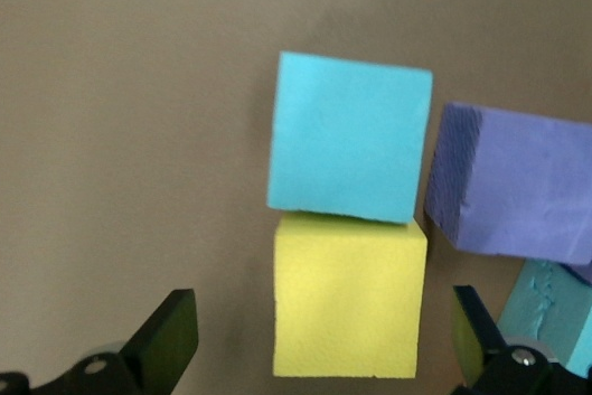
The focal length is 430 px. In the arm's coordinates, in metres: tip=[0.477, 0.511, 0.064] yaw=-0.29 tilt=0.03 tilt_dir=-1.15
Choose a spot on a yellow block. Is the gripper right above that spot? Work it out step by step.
Yellow block: at (348, 274)
Spot straight below the gripper: (324, 291)
Error right in the picture ≈ 0.009 m
Error up in the picture ≈ 0.008 m
Picture right, in the arm's axes = (cos(yaw), sin(yaw)) = (cos(-0.29), sin(-0.29)) = (0.958, -0.286)
Picture up, in the arm's axes = (-sin(yaw), cos(yaw)) = (0.286, 0.958)
Move = error right × picture right + error up × picture up = 0.009 × (0.958, -0.286) + 0.008 × (0.286, 0.958) = (0.011, 0.005) m
New position = tip + move = (0.477, 0.511) + (0.011, 0.005) = (0.488, 0.516) m
Length of the move = √(0.011² + 0.005²) = 0.012 m
Lined up (within 0.02 m)? 0.012 < 0.02, so yes
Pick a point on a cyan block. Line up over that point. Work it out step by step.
Cyan block: at (351, 118)
Spot straight below the gripper: (324, 291)
Error right in the picture ≈ 0.012 m
Error up in the picture ≈ 0.065 m
Picture right, in the arm's axes = (cos(yaw), sin(yaw)) = (cos(-0.29), sin(-0.29)) = (0.958, -0.286)
Picture up, in the arm's axes = (-sin(yaw), cos(yaw)) = (0.286, 0.958)
Move = error right × picture right + error up × picture up = 0.012 × (0.958, -0.286) + 0.065 × (0.286, 0.958) = (0.030, 0.059) m
New position = tip + move = (0.477, 0.511) + (0.030, 0.059) = (0.507, 0.570) m
Length of the move = √(0.030² + 0.059²) = 0.066 m
Lined up before the move (within 0.02 m)? 0.066 ≥ 0.02, so no
